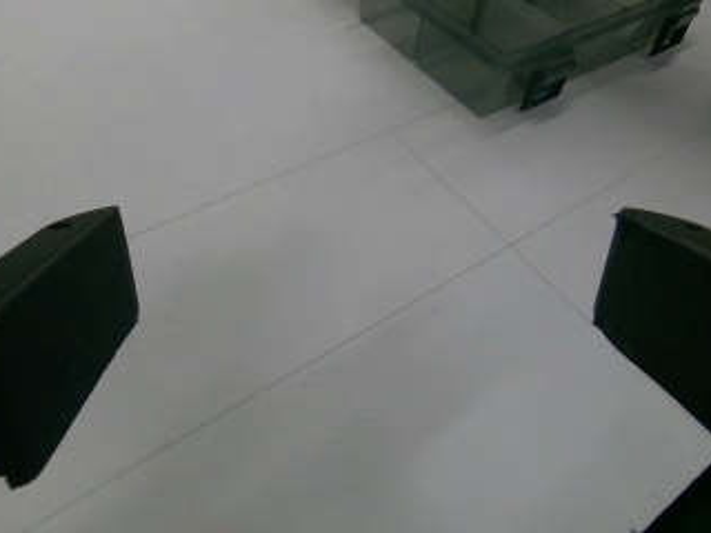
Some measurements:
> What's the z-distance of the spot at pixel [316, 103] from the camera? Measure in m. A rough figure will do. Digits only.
0.27
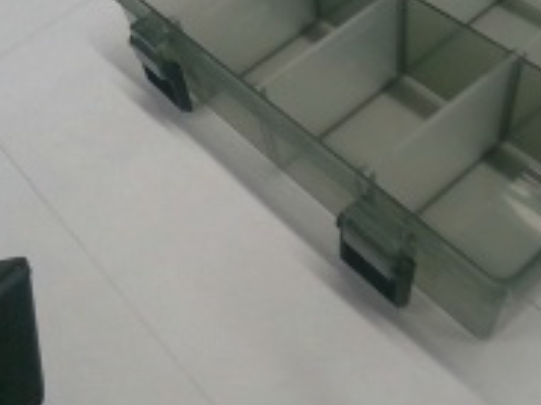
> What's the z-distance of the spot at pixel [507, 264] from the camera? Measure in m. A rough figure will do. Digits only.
0.20
